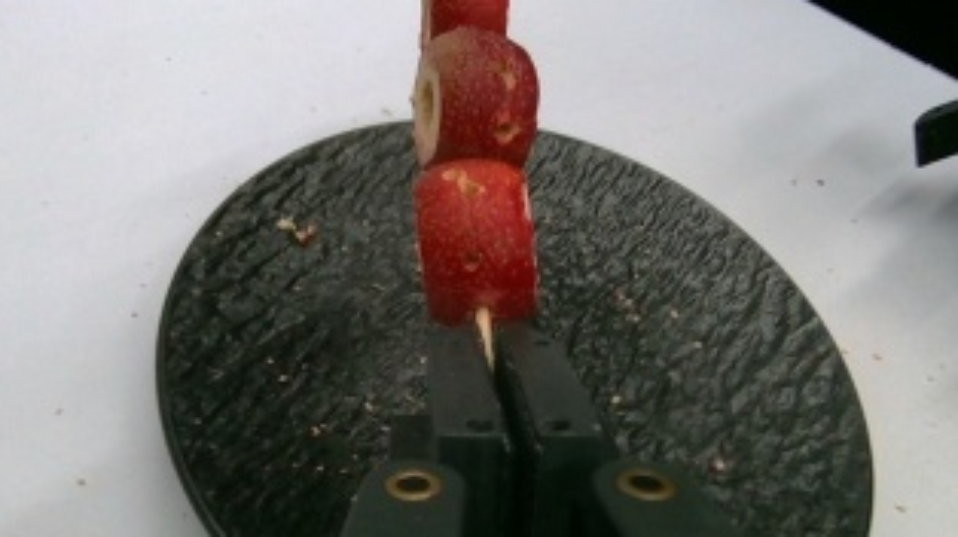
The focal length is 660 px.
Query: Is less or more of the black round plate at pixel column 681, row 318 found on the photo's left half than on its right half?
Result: less
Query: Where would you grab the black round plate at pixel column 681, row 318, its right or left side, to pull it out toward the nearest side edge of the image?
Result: right
